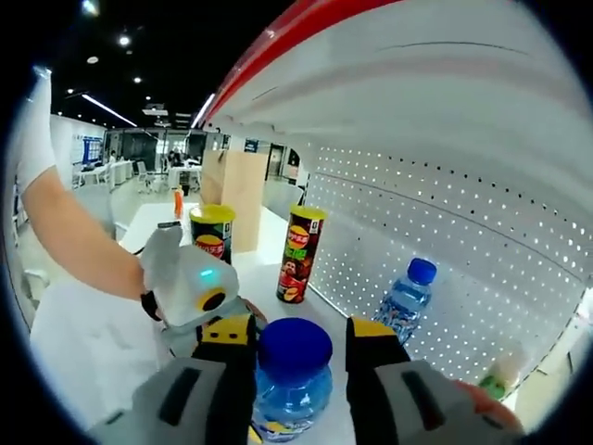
**If the photo were rotated 180 degrees, which side of the yellow-lidded can at x=210, y=220 would the red chip can at x=306, y=222 be on, left or right?**
left

**If the red chip can at x=306, y=222 is handed over to where the yellow-lidded can at x=210, y=220 sits, which way does it travel in the image, right or left?**
left

